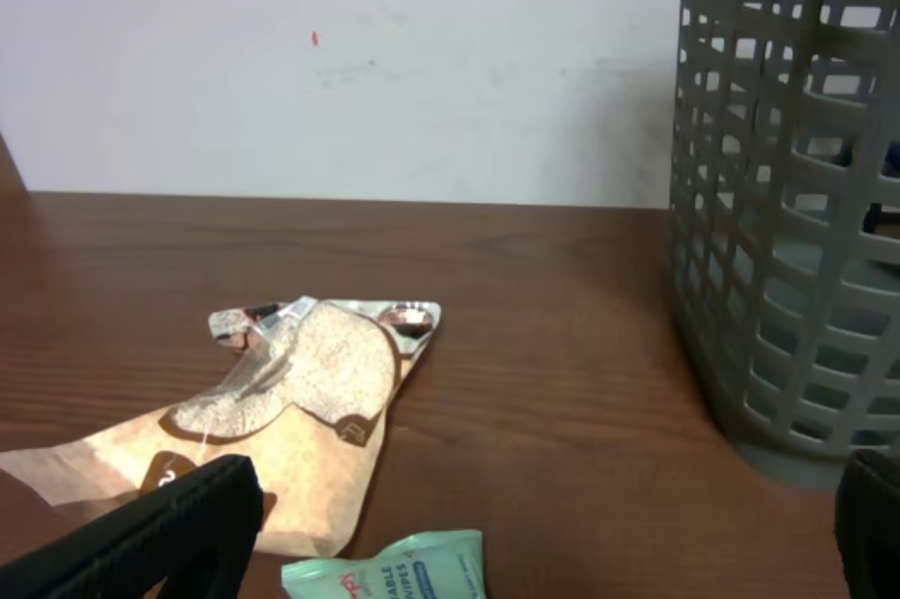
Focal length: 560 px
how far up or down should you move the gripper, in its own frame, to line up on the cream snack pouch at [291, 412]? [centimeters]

12.4 centimeters down

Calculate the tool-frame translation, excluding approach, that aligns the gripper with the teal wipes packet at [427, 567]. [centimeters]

3.8 centimeters left, then 12.8 centimeters down

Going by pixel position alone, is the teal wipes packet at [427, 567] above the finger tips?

no

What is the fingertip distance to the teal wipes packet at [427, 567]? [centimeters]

15.7 centimeters

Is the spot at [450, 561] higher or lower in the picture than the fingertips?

lower

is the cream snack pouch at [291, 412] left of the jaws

yes

